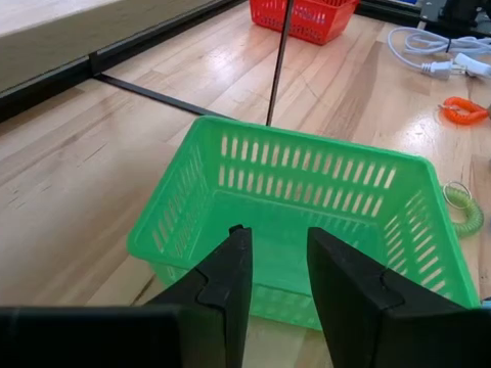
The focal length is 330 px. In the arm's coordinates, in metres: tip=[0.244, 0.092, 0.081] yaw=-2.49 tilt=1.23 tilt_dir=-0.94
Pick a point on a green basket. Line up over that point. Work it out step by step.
Green basket: at (272, 179)
Spot straight below the gripper: (258, 365)
Gap right in the image ≈ 0.009 m
Gap up in the image ≈ 0.114 m
Image right, in the arm's axes = (cos(yaw), sin(yaw)) = (cos(-2.49), sin(-2.49)) = (-0.795, -0.606)
Image up, in the arm's axes = (-sin(yaw), cos(yaw)) = (0.606, -0.795)
Move = gap right × image right + gap up × image up = 0.009 × (-0.795, -0.606) + 0.114 × (0.606, -0.795) = (0.062, -0.096) m
Target = tip + move = (0.244, 0.092) + (0.062, -0.096) = (0.306, -0.004) m
Length of the move = √(0.062² + (-0.096)²) = 0.114 m
Lined up to begin with (within 0.02 m)? 0.114 ≥ 0.02, so no
